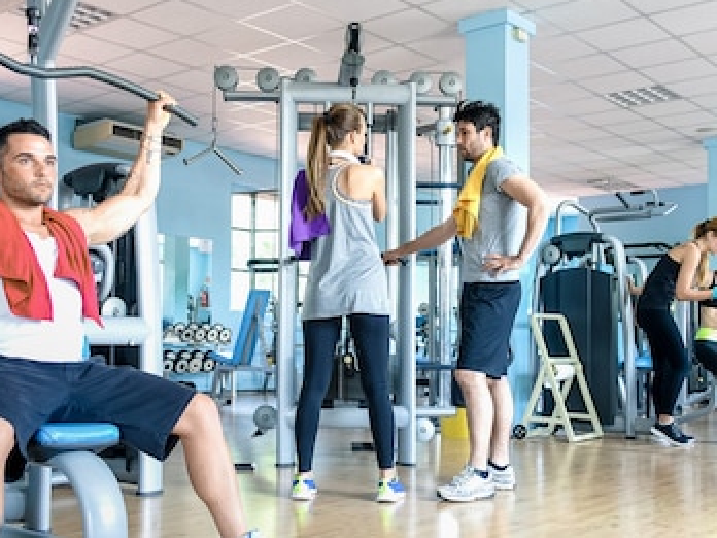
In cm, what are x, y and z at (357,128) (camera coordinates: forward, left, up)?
(327, 0, 50)

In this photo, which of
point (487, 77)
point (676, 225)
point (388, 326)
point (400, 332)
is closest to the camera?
point (388, 326)

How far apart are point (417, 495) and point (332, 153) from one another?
1.26m

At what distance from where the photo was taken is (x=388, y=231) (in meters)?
4.36

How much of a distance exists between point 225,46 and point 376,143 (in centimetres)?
330

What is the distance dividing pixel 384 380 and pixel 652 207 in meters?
4.69

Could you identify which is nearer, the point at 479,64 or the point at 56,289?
the point at 56,289

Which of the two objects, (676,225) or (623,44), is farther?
(676,225)

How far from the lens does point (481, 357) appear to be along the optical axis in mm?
3208

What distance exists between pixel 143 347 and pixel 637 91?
6037 mm

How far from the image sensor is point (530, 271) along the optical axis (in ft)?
21.4

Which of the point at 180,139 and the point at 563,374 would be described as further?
the point at 180,139

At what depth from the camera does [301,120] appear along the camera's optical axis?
480cm

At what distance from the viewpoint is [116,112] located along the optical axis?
9.08 m

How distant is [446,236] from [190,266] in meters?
7.21

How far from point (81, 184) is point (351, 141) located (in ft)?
3.39

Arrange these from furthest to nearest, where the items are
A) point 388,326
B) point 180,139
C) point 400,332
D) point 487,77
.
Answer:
point 180,139 > point 487,77 > point 400,332 > point 388,326

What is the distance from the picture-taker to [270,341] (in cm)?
1001

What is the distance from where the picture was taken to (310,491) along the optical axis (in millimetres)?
3202

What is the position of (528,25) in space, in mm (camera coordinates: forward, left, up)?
(6154, -1139, 1626)

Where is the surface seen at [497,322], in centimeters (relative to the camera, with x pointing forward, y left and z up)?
(323, -49, -19)

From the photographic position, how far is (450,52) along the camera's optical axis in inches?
268

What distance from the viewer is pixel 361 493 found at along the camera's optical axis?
332 centimetres
